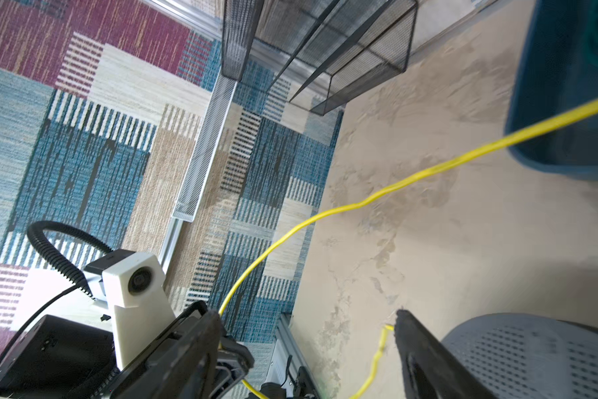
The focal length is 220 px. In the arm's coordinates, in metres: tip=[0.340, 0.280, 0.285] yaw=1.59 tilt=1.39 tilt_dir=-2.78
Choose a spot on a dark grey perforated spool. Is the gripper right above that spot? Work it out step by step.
Dark grey perforated spool: pixel (531, 356)
Spot straight below the gripper: (541, 357)
Error right in the image ~ -0.006 m
Error up in the image ~ 0.001 m
Image right, in the arm's axes = (cos(yaw), sin(yaw)) = (cos(1.59), sin(1.59)) = (-0.019, 1.000)
Image up, in the arm's axes = (-sin(yaw), cos(yaw)) = (-1.000, -0.019)
Move = error right * image right + error up * image up = -0.006 * (-0.019, 1.000) + 0.001 * (-1.000, -0.019) = (-0.001, -0.006) m
Goal = tip + move = (0.340, 0.280) + (-0.001, -0.006) = (0.339, 0.274) m
Distance to move = sqrt((-0.001)**2 + (-0.006)**2) = 0.006 m
Lined up (within 0.02 m)? 0.006 < 0.02, so yes
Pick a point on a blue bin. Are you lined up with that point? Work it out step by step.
Blue bin: pixel (553, 89)
Spot straight below the gripper: (541, 357)
Error right in the image ~ 0.124 m
Error up in the image ~ 0.215 m
Image right, in the arm's axes = (cos(yaw), sin(yaw)) = (cos(1.59), sin(1.59)) = (-0.019, 1.000)
Image up, in the arm's axes = (-sin(yaw), cos(yaw)) = (-1.000, -0.019)
Move = error right * image right + error up * image up = 0.124 * (-0.019, 1.000) + 0.215 * (-1.000, -0.019) = (-0.217, 0.120) m
Goal = tip + move = (0.340, 0.280) + (-0.217, 0.120) = (0.123, 0.400) m
Distance to move = sqrt((-0.217)**2 + 0.120**2) = 0.248 m
Lined up (within 0.02 m)? 0.248 >= 0.02, so no
